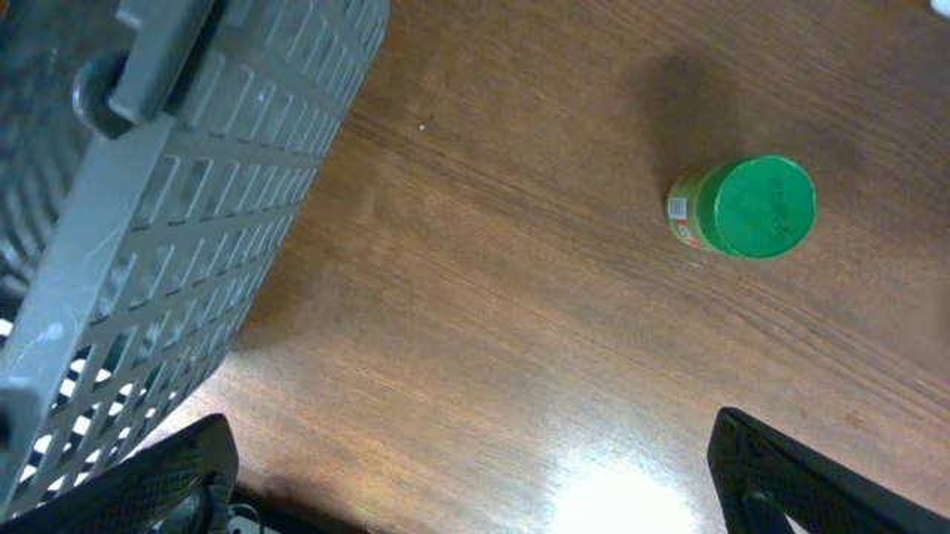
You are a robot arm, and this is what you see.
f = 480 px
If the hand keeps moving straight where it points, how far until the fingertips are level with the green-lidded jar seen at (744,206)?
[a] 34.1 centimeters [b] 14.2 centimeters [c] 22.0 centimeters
c
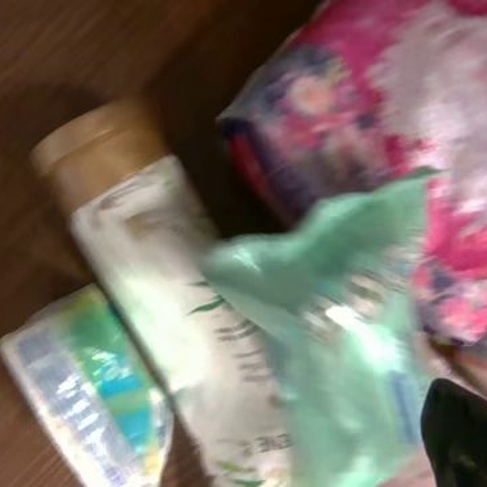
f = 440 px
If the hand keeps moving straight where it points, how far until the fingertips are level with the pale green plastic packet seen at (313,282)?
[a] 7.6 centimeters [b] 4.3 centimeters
b
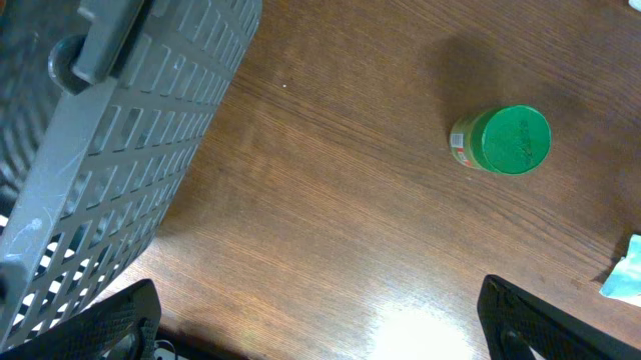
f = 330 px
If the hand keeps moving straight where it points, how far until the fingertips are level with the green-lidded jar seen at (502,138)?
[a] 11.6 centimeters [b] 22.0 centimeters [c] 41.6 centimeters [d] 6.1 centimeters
b
